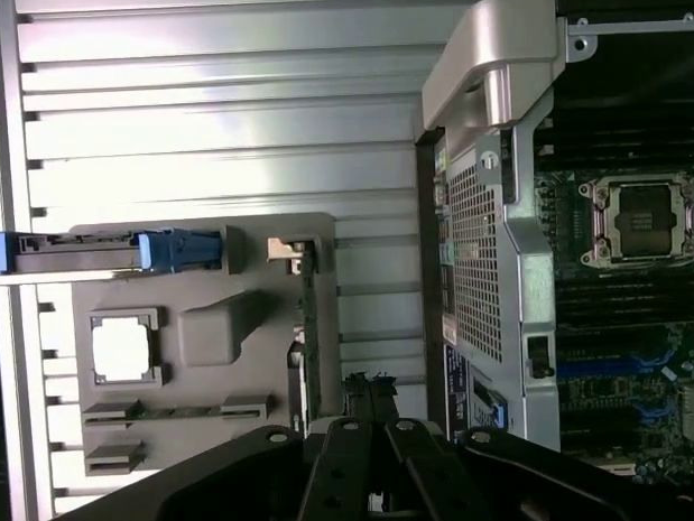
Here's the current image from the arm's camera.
(1) For this image, determine the depth of the square processor chip at (123, 351). I need it in cm.
Solution: The depth is 34.7 cm.
(2) Which has more distance from the camera: the grey holder at (256, 378) or the gpu at (305, 327)?
Solution: The grey holder is the farther one.
(3) the ribbed metal counter at (210, 103) or pixel (552, 398) nearer to camera
Solution: Pixel (552, 398) is nearer.
(4) What is the direct line distance between the grey holder at (256, 378) and the square processor chip at (123, 351) (cm)?
Solution: I get 10.7 cm.
(5) What's the depth of pixel (406, 174) in this frame (cm)?
Solution: 36.8 cm, roughly.
